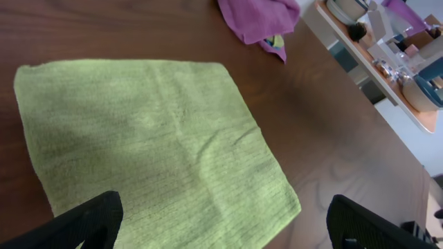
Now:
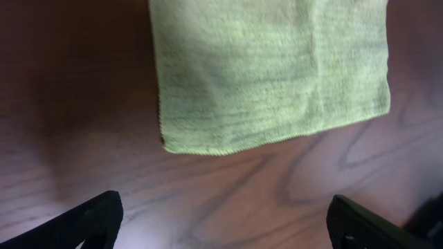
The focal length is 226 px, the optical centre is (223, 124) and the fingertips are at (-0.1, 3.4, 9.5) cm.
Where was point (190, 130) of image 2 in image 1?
out of view
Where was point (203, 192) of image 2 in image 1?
out of view
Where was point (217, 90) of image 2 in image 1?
out of view
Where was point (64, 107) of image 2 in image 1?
out of view
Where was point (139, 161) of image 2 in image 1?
out of view
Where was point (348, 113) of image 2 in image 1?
[266, 232]
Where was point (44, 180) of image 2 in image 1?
out of view
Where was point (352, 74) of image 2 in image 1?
[255, 198]
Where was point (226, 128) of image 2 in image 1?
out of view
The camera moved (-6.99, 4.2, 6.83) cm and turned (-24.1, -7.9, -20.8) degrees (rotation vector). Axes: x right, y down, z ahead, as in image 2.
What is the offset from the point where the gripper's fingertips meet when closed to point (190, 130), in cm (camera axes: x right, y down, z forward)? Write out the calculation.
In image 1: out of view, so can't triangulate
Depth ≈ 16.3 cm
Right of the camera = (x - centre x) * depth / focal length = (190 - 223) * 16.3 / 226 = -2.4 cm
Down from the camera = (y - centre y) * depth / focal length = (130 - 124) * 16.3 / 226 = 0.4 cm
Offset = (right, down, depth) - fingertips = (-2.4, 0.4, 16.3) - (-0.1, 3.4, 9.5) = (-2.3, -3.0, 6.8) cm
Between the fingers? no
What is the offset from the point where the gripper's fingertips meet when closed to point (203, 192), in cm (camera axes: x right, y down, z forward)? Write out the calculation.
In image 1: out of view, so can't triangulate
Depth ≈ 17.4 cm
Right of the camera = (x - centre x) * depth / focal length = (203 - 223) * 17.4 / 226 = -1.5 cm
Down from the camera = (y - centre y) * depth / focal length = (192 - 124) * 17.4 / 226 = 5.2 cm
Offset = (right, down, depth) - fingertips = (-1.5, 5.2, 17.4) - (-0.1, 3.4, 9.5) = (-1.4, 1.8, 7.9) cm
Between the fingers? no
